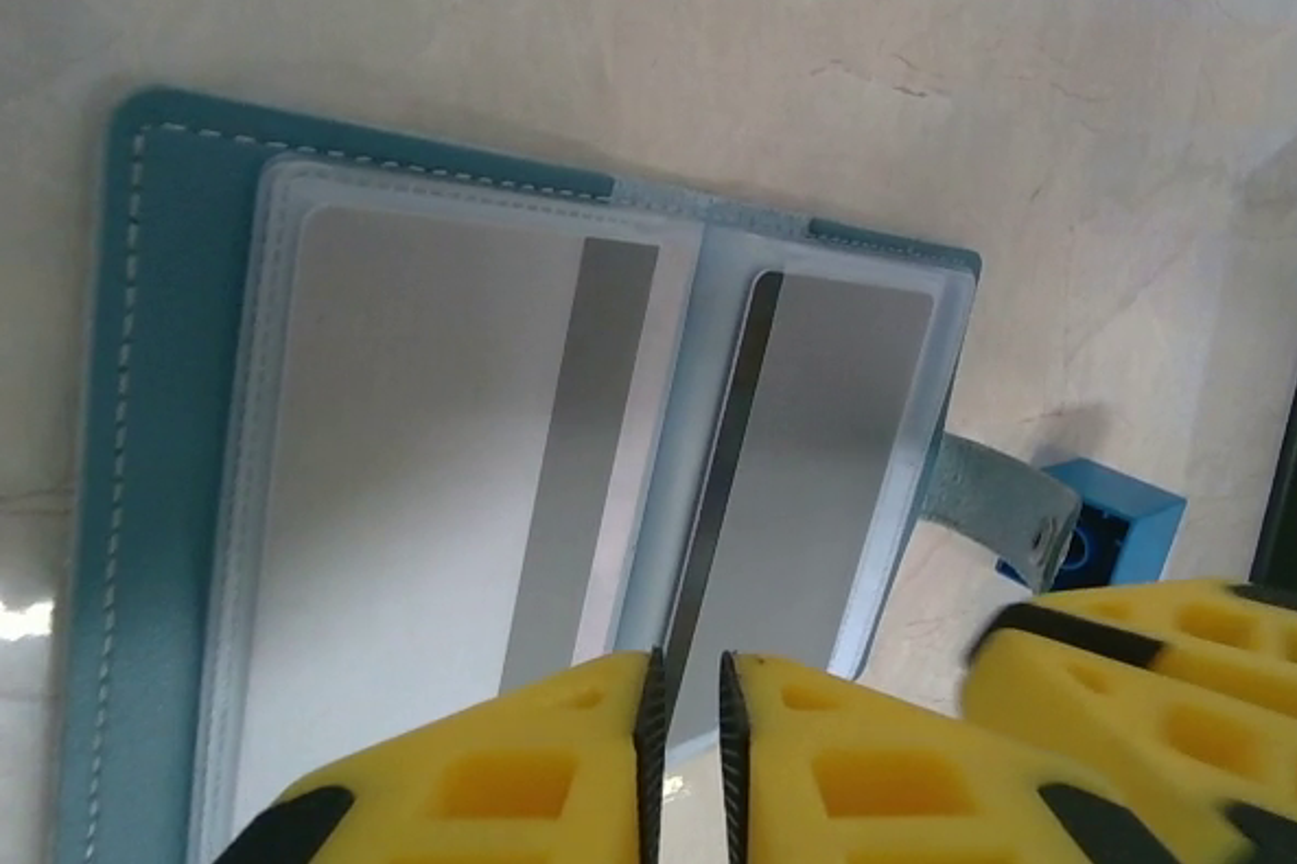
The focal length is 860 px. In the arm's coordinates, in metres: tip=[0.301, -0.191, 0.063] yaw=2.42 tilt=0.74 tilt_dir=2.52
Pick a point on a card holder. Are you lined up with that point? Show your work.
Card holder: pixel (156, 504)
Where the gripper would land if it went straight down: (501, 545)
Error right in the picture ≈ -0.038 m
Error up in the picture ≈ 0.021 m
Picture right, in the arm's axes = (cos(yaw), sin(yaw)) = (cos(2.42), sin(2.42)) = (-0.751, 0.661)
Picture up, in the arm's axes = (-sin(yaw), cos(yaw)) = (-0.661, -0.751)
Move = error right × picture right + error up × picture up = -0.038 × (-0.751, 0.661) + 0.021 × (-0.661, -0.751) = (0.015, -0.041) m
Target = tip + move = (0.301, -0.191) + (0.015, -0.041) = (0.316, -0.232) m
Length of the move = √(0.015² + (-0.041)²) = 0.044 m
Lined up (within 0.02 m)? 0.044 ≥ 0.02, so no
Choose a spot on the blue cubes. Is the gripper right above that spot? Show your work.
Blue cubes: pixel (1116, 528)
Where the gripper would land if it went straight down: (501, 545)
Error right in the picture ≈ 0.162 m
Error up in the picture ≈ -0.056 m
Picture right, in the arm's axes = (cos(yaw), sin(yaw)) = (cos(2.42), sin(2.42)) = (-0.751, 0.661)
Picture up, in the arm's axes = (-sin(yaw), cos(yaw)) = (-0.661, -0.751)
Move = error right × picture right + error up × picture up = 0.162 × (-0.751, 0.661) + (-0.056) × (-0.661, -0.751) = (-0.085, 0.149) m
Target = tip + move = (0.301, -0.191) + (-0.085, 0.149) = (0.216, -0.042) m
Length of the move = √((-0.085)² + 0.149²) = 0.172 m
Lined up (within 0.02 m)? 0.172 ≥ 0.02, so no
